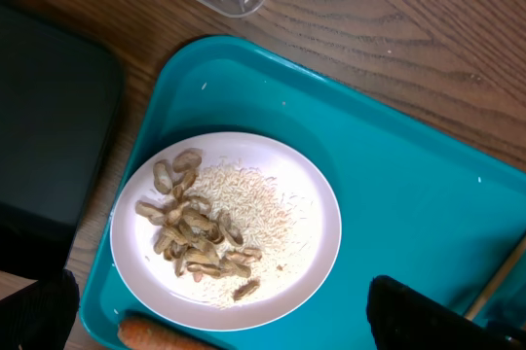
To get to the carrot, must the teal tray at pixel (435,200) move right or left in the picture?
left
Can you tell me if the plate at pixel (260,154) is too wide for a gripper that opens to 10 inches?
no
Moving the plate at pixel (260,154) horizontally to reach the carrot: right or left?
left
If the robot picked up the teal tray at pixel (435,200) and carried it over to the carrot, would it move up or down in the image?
down
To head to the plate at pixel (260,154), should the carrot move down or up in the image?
up
